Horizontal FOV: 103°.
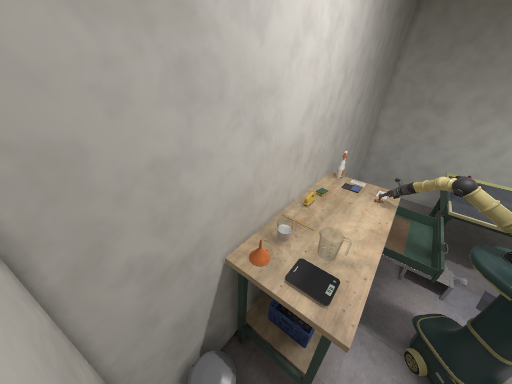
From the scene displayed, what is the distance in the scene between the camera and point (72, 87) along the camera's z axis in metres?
0.41

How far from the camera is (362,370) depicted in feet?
4.68

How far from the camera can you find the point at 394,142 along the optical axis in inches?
129.17

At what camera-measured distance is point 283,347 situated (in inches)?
51.56

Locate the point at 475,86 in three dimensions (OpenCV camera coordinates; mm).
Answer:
(2727, -1311, 2545)

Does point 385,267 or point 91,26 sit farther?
point 385,267

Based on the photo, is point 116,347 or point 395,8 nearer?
point 116,347

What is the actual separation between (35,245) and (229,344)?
4.941 ft

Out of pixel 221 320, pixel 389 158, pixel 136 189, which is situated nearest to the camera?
pixel 136 189

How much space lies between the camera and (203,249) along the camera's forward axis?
91.9cm

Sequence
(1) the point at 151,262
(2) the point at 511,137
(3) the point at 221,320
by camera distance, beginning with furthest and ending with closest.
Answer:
(2) the point at 511,137 → (3) the point at 221,320 → (1) the point at 151,262

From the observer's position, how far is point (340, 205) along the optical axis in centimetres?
157.5

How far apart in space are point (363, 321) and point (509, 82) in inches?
125.37

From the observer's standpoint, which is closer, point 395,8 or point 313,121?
point 313,121

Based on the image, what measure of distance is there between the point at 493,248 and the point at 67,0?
1.91m

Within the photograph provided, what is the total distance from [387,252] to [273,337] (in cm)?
92.8

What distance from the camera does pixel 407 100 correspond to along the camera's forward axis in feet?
9.82

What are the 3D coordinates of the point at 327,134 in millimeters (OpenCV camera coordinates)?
(584, -470, 1674)

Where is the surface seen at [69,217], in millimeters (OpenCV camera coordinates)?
(-437, 60, 480)

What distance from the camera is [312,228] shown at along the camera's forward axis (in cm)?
131.5

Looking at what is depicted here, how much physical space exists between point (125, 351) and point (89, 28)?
99.8 cm

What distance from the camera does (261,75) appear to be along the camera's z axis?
0.82 meters

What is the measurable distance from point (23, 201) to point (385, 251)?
1.62 metres
